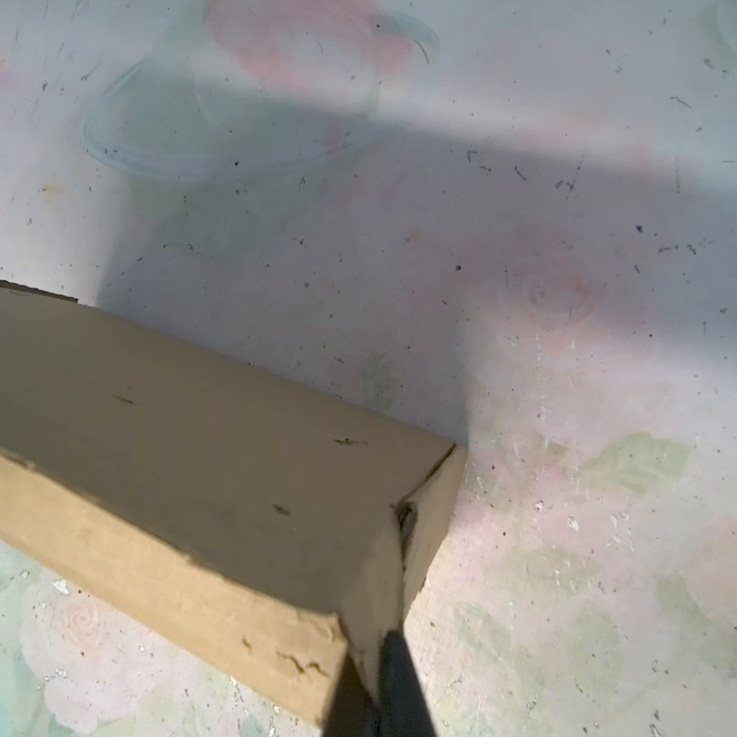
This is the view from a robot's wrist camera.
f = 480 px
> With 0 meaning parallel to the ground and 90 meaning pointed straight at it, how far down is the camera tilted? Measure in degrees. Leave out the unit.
72
